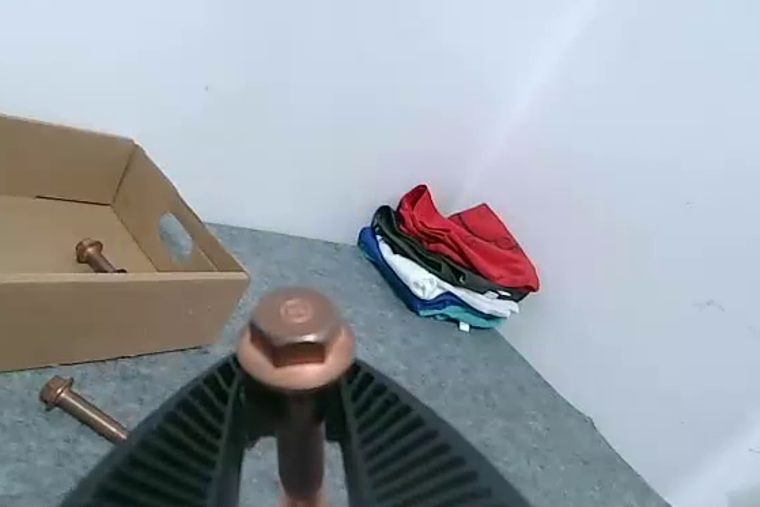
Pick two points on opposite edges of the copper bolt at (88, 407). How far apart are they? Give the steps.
Physical span ≈ 4.7 cm
Endpoints: (44, 386), (123, 425)
Span in pixels = √((123 - 44)² + (425 - 386)²) = 88 px
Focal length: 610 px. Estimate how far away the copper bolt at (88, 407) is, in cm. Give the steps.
Depth = focal length × physical span / span in pixels = 610 × 4.7 / 88 = 32.6 cm
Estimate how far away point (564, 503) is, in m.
0.528
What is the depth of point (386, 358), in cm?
58.1
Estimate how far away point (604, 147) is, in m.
0.705
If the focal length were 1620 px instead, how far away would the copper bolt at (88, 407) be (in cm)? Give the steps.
Depth = focal length × physical span / span in pixels = 1620 × 4.7 / 88 = 86.5 cm
